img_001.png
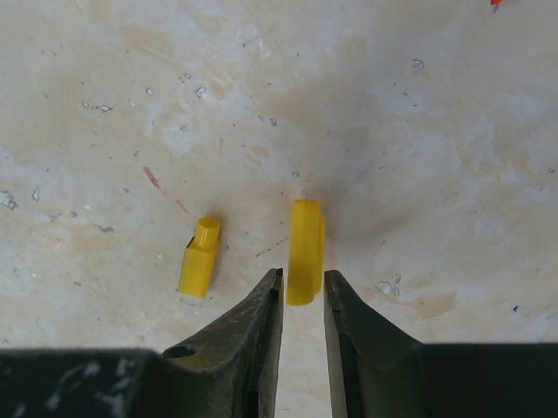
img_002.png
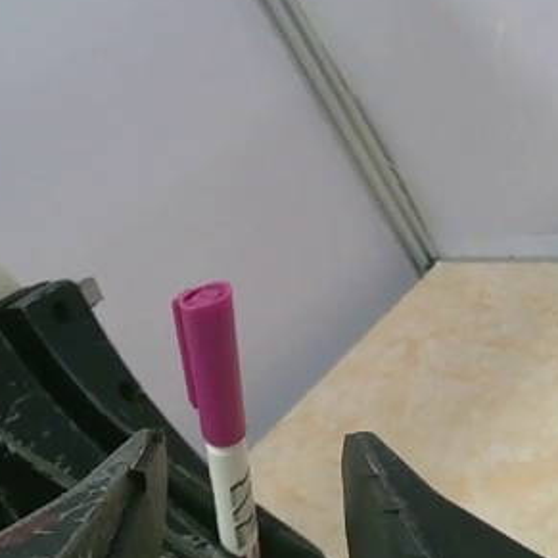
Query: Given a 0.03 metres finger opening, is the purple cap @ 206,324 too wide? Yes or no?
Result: No.
